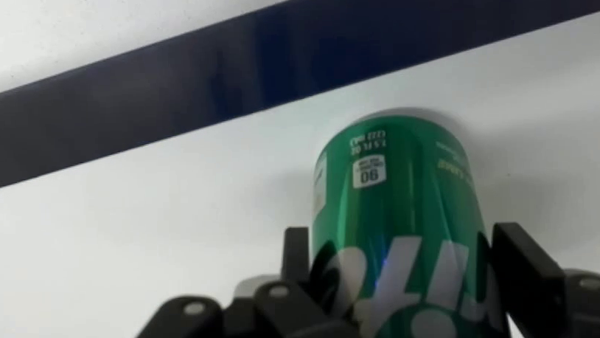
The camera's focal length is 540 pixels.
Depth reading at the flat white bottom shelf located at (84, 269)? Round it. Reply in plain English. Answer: Approximately 23cm.
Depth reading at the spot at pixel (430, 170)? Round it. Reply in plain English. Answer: Approximately 16cm.
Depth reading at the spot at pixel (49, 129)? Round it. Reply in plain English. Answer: Approximately 22cm.
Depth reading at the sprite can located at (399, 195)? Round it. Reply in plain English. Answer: Approximately 15cm.
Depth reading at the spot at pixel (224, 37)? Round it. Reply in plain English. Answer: Approximately 23cm.
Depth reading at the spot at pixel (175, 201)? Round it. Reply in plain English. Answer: Approximately 21cm.
